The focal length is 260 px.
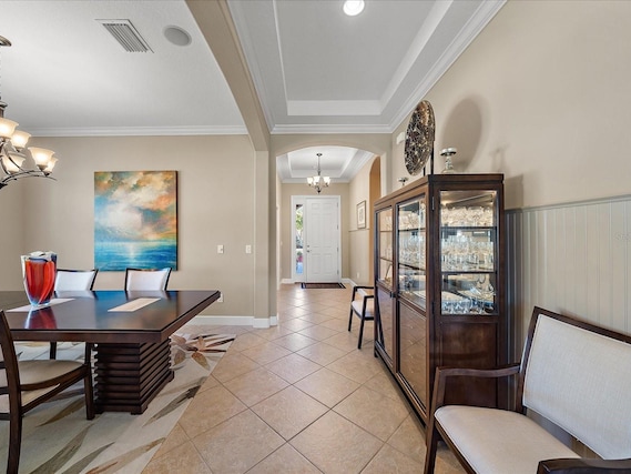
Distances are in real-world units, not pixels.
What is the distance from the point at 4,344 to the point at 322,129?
359 centimetres

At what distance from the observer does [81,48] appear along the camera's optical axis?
2.17 m

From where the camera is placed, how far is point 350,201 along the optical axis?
7202mm

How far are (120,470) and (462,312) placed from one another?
2.22 metres

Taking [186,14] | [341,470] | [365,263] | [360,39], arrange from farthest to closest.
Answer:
[365,263], [360,39], [186,14], [341,470]

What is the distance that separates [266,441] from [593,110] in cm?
248

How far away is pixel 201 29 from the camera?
1630 millimetres

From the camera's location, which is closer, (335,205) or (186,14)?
(186,14)

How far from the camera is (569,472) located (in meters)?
0.82

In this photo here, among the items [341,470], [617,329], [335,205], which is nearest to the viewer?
[617,329]

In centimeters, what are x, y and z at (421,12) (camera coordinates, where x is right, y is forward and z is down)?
(79, 204, -169)

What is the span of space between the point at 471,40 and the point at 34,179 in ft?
18.2

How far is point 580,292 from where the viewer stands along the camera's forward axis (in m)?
1.34

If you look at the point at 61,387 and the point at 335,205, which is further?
the point at 335,205

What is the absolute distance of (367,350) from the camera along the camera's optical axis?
3022mm

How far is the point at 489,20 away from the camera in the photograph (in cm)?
187

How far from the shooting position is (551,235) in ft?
4.83

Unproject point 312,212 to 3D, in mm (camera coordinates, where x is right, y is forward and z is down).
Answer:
(-117, 7250, -668)

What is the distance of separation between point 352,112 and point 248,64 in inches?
61.4

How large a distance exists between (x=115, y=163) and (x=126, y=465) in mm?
3804

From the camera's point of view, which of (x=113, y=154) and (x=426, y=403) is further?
(x=113, y=154)

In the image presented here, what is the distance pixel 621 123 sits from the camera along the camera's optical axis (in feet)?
3.79

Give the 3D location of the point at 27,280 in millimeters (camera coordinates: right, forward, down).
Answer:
(-2255, 1950, 338)
